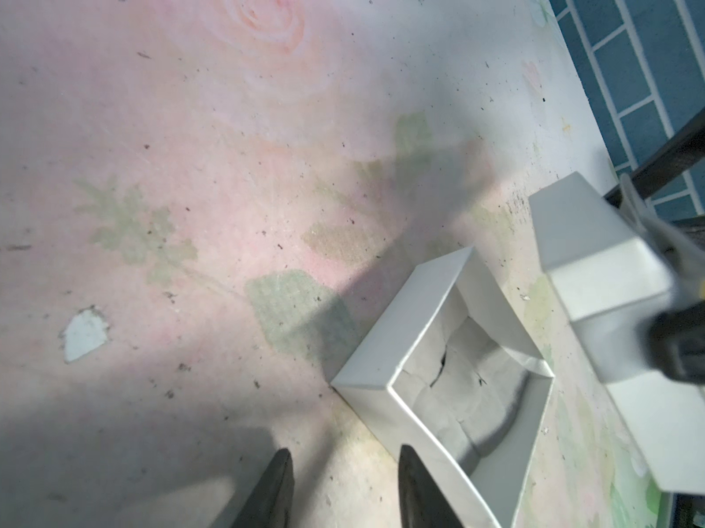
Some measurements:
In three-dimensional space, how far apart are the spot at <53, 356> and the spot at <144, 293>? 2.3 cm
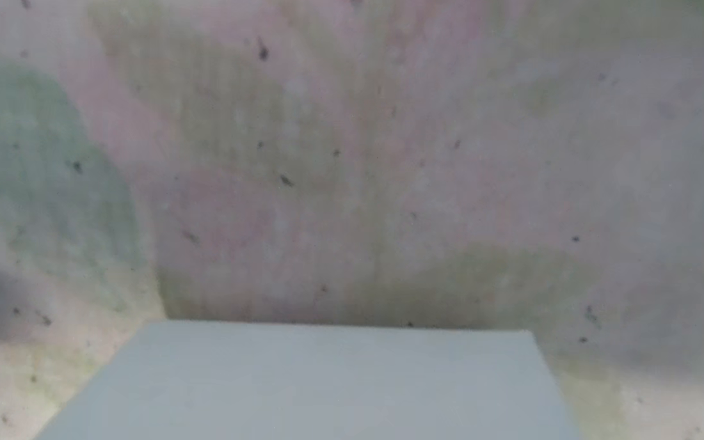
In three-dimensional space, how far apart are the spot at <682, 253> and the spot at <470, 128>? 4.6 cm
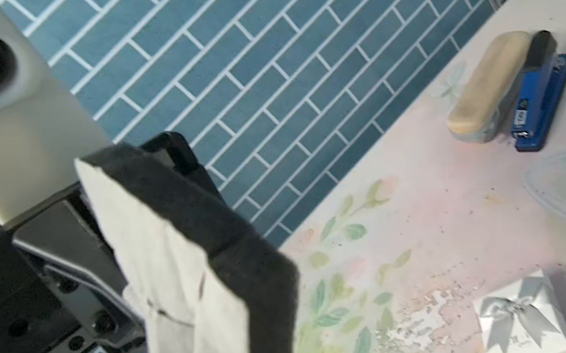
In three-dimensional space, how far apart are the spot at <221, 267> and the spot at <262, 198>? 71.8 cm
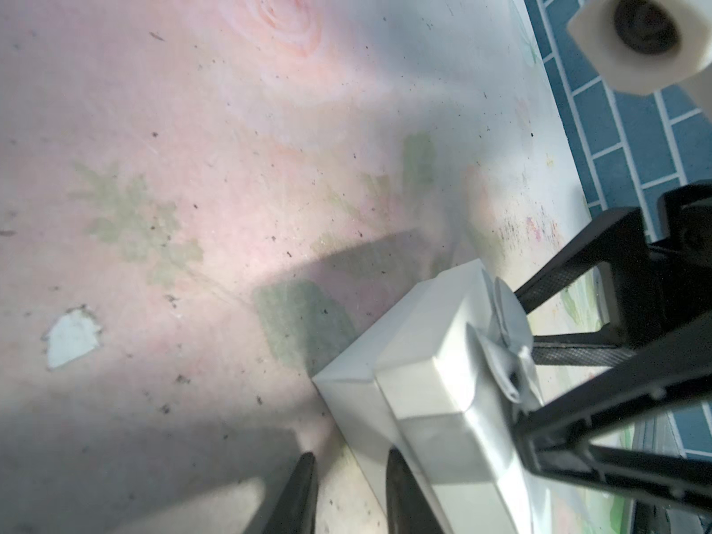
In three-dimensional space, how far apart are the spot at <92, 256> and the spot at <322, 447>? 8.3 cm
